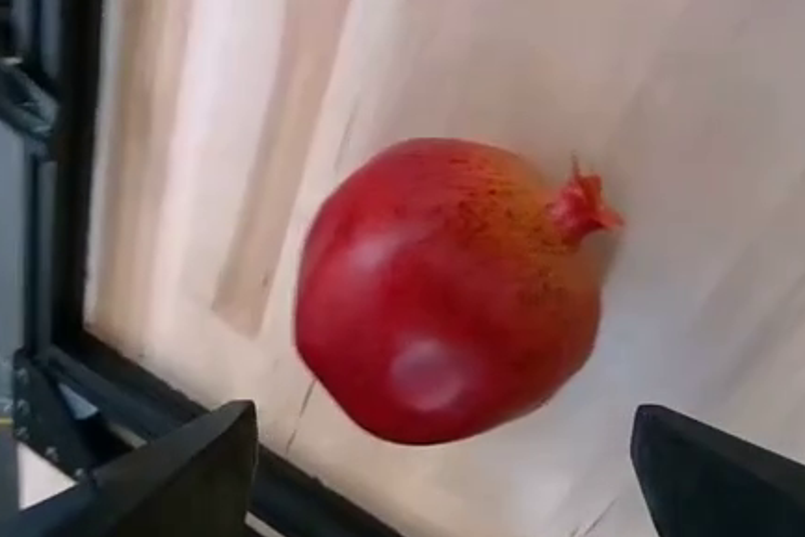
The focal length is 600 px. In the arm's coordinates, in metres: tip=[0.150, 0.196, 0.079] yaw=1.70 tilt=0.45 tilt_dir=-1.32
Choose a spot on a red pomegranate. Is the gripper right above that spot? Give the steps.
Red pomegranate: pixel (471, 218)
Going straight down, the gripper lands at: (567, 285)
Gap right in the picture ≈ -0.013 m
Gap up in the picture ≈ 0.030 m
Picture right, in the arm's axes = (cos(yaw), sin(yaw)) = (cos(1.70), sin(1.70)) = (-0.129, 0.992)
Picture up, in the arm's axes = (-sin(yaw), cos(yaw)) = (-0.992, -0.129)
Move = gap right × picture right + gap up × picture up = -0.013 × (-0.129, 0.992) + 0.030 × (-0.992, -0.129) = (-0.028, -0.017) m
Target = tip + move = (0.150, 0.196) + (-0.028, -0.017) = (0.122, 0.179) m
Length of the move = √((-0.028)² + (-0.017)²) = 0.033 m
Lined up (within 0.02 m)? 0.033 ≥ 0.02, so no
